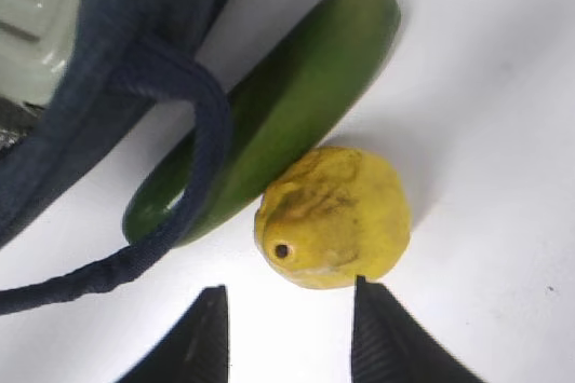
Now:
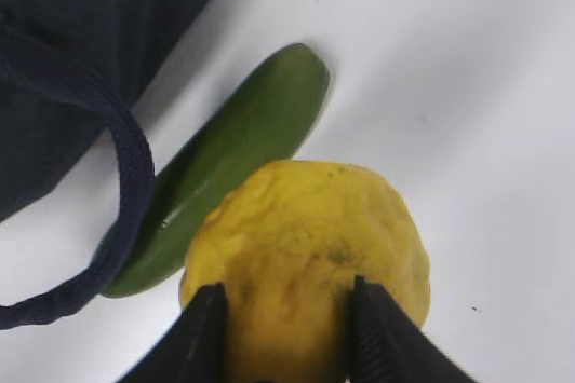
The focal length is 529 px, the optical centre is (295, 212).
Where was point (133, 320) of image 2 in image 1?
[176, 276]
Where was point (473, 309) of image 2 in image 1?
[549, 288]
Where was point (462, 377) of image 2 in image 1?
on the gripper
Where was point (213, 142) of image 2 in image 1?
[265, 88]
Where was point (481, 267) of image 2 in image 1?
[563, 241]
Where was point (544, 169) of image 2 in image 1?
out of view
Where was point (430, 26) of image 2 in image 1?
out of view
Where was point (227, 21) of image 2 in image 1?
out of view
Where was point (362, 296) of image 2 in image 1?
on the gripper
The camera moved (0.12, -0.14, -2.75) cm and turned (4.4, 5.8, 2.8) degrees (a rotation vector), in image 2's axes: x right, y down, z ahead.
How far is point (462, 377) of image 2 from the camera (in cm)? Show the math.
Same point in image 1: it moves with the camera, so can't triangulate
Depth by eye ≈ 8.2 cm
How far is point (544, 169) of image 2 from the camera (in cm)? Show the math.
Same point in image 1: out of view, so can't triangulate
Depth by eye ≈ 31.3 cm
